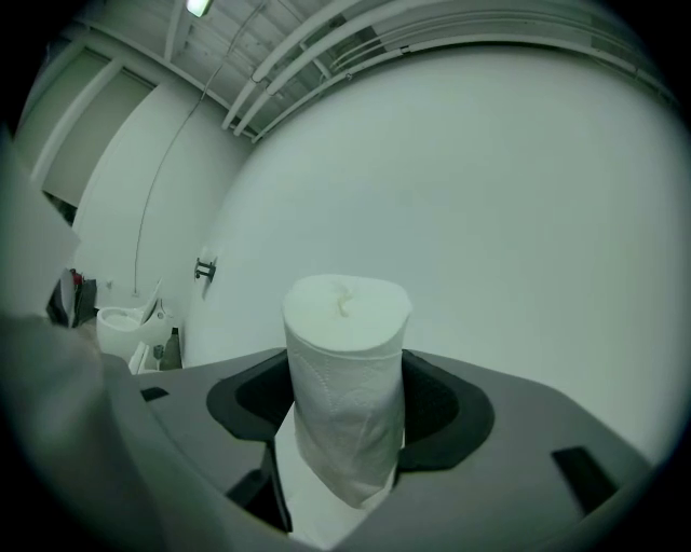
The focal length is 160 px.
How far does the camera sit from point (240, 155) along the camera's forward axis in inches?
60.80

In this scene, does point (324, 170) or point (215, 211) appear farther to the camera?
point (215, 211)

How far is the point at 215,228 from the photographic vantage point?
123.0cm

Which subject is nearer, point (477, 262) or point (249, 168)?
point (477, 262)

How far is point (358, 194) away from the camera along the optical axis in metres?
0.345

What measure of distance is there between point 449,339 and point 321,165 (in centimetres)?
57.6

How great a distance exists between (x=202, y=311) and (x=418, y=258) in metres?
1.197

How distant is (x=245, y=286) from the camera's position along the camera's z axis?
522 mm

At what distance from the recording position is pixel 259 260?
509 millimetres

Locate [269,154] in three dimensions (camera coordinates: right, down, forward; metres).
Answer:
(-0.554, -0.862, 0.962)

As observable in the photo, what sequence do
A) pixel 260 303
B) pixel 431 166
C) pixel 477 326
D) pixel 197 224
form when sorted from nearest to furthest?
pixel 477 326
pixel 431 166
pixel 260 303
pixel 197 224

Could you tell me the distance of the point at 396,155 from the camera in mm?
320

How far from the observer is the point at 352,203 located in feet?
1.141

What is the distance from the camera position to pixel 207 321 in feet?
2.305

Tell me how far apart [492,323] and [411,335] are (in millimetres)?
109

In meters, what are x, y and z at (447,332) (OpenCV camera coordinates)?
(0.133, 0.078, 0.188)

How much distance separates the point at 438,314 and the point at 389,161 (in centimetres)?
34.0

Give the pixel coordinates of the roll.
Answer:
(346, 356)
